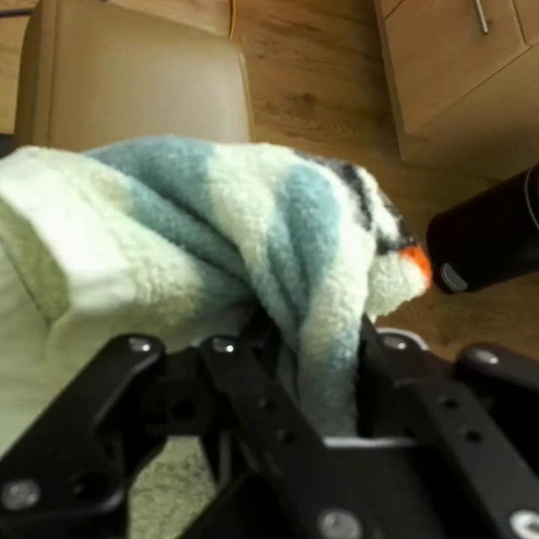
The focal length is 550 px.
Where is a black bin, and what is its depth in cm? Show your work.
Position in the image: (534, 223)
Edges: (502, 182), (530, 272)
Apparent size = √((530 - 502)² + (272 - 182)²) = 94 px
Real size ≈ 19.5 cm
Distance = focal length · real size / apparent size = 550 · 19.5 / 94 = 114.1 cm
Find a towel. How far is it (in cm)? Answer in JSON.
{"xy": [138, 236], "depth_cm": 14.7}
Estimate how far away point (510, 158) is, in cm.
135.1
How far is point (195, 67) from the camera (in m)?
0.25
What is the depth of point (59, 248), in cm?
14.0
